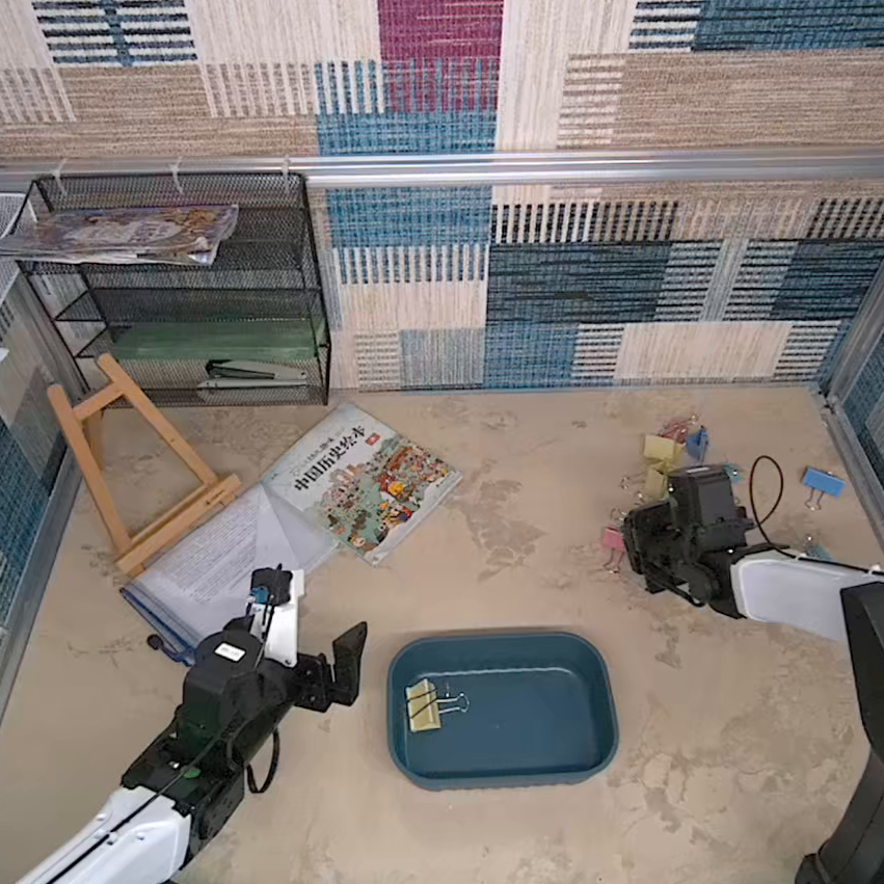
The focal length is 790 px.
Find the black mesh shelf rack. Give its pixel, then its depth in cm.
(244, 325), 111.5 cm
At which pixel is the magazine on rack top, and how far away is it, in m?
(146, 234), 0.882 m
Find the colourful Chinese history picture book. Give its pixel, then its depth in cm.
(360, 483), 111.5 cm
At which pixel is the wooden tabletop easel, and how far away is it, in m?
(212, 491), 1.053 m
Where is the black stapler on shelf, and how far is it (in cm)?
(221, 372), 112.5 cm
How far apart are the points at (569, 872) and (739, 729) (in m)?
0.255
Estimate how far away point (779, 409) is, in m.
1.220
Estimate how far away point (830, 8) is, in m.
0.836
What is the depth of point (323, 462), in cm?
113.8
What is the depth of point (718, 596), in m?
0.746
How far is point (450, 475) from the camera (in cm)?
111.7
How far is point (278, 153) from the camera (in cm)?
94.9
